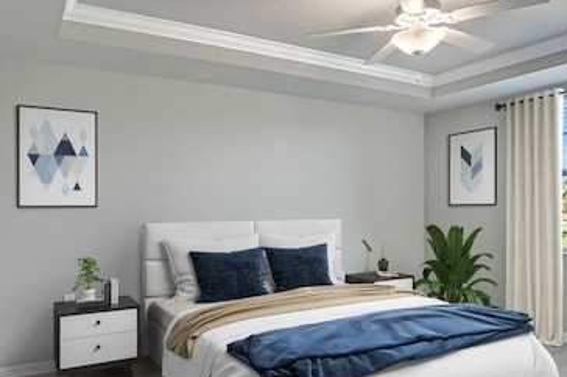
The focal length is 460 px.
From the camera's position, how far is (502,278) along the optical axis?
5054 millimetres

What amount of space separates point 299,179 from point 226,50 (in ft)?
5.40

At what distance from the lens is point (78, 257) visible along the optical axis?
12.5 ft

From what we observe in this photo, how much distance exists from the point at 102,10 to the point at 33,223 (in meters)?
1.73

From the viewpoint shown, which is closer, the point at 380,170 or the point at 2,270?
the point at 2,270

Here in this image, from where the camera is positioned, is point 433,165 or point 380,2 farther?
point 433,165

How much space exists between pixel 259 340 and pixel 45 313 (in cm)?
227

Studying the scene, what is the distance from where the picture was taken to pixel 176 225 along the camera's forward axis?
13.2ft

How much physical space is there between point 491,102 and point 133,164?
3.87 m

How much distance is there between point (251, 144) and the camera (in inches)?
186

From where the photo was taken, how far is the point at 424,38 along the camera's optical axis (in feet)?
9.59

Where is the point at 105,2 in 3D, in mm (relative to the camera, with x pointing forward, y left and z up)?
(3264, 1228, 1263)

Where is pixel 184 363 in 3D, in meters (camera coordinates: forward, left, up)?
(2.69, 0.60, -1.06)

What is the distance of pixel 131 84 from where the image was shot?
13.5 feet

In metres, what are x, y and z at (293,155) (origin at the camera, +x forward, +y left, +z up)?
(4.97, -0.10, 0.34)

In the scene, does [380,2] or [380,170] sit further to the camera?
[380,170]

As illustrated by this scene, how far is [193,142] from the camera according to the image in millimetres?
4386

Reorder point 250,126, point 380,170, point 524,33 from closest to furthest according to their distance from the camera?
point 524,33, point 250,126, point 380,170

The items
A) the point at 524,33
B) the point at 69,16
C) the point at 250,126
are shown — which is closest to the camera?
the point at 69,16

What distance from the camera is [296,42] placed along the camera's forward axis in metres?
4.09

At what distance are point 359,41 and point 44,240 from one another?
10.1ft

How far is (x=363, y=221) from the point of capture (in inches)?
215

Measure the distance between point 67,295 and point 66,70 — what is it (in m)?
1.84
